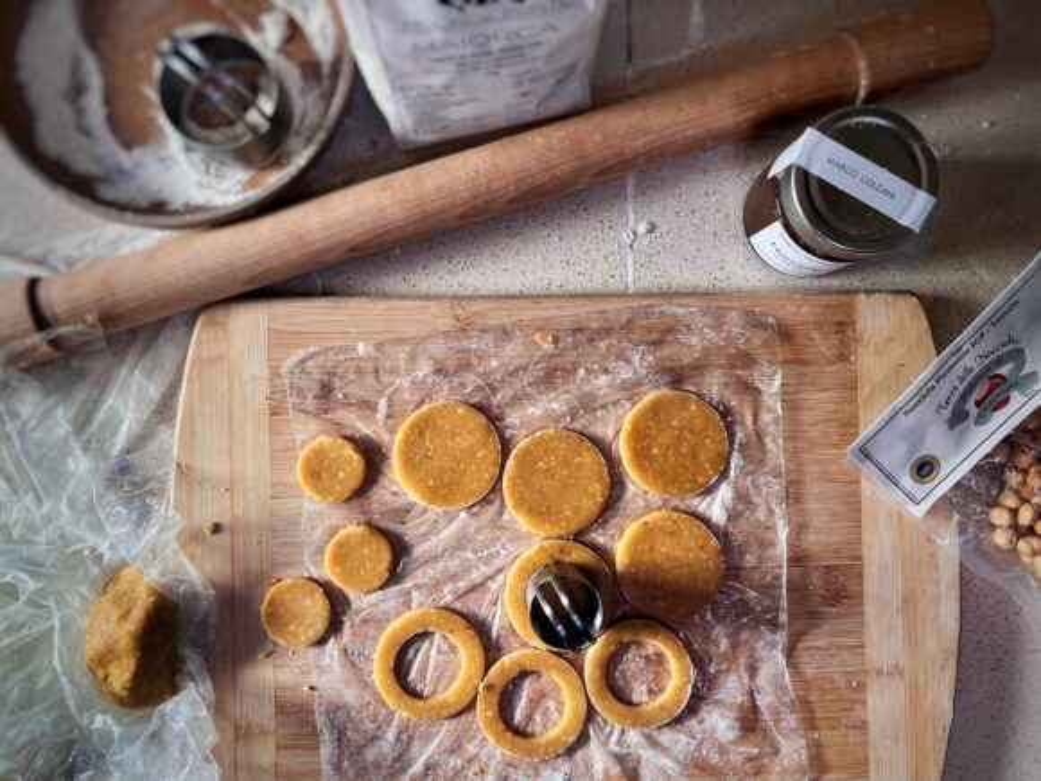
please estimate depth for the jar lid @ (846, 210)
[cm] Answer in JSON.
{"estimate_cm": 53.7}
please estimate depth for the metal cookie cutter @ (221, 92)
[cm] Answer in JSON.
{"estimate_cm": 55.1}
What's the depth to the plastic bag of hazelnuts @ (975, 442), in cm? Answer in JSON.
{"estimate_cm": 58.5}
